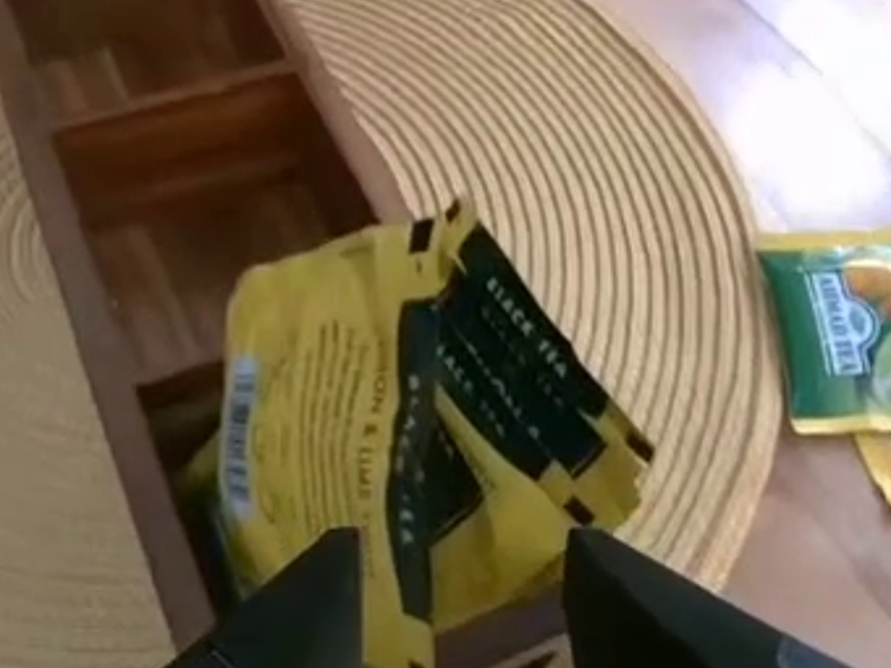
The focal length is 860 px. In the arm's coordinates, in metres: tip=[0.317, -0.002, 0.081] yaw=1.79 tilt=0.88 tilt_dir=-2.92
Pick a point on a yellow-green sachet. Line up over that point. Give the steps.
Yellow-green sachet: pixel (399, 436)
Where the gripper would land: (467, 646)
Error right in the picture ≈ -0.011 m
Error up in the picture ≈ 0.022 m
Picture right, in the arm's axes = (cos(yaw), sin(yaw)) = (cos(1.79), sin(1.79)) = (-0.217, 0.976)
Picture up, in the arm's axes = (-sin(yaw), cos(yaw)) = (-0.976, -0.217)
Move = error right * picture right + error up * picture up = -0.011 * (-0.217, 0.976) + 0.022 * (-0.976, -0.217) = (-0.019, -0.016) m
Goal = tip + move = (0.317, -0.002) + (-0.019, -0.016) = (0.298, -0.018) m
Length of the move = sqrt((-0.019)^2 + (-0.016)^2) = 0.025 m
Lined up to begin with (within 0.02 m)? 0.025 >= 0.02, so no
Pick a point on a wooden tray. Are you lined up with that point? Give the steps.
Wooden tray: pixel (129, 121)
Where the gripper would land: (467, 646)
Error right in the picture ≈ -0.079 m
Error up in the picture ≈ 0.134 m
Picture right, in the arm's axes = (cos(yaw), sin(yaw)) = (cos(1.79), sin(1.79)) = (-0.217, 0.976)
Picture up, in the arm's axes = (-sin(yaw), cos(yaw)) = (-0.976, -0.217)
Move = error right * picture right + error up * picture up = -0.079 * (-0.217, 0.976) + 0.134 * (-0.976, -0.217) = (-0.114, -0.106) m
Goal = tip + move = (0.317, -0.002) + (-0.114, -0.106) = (0.203, -0.108) m
Length of the move = sqrt((-0.114)^2 + (-0.106)^2) = 0.156 m
Lined up (within 0.02 m)? 0.156 >= 0.02, so no
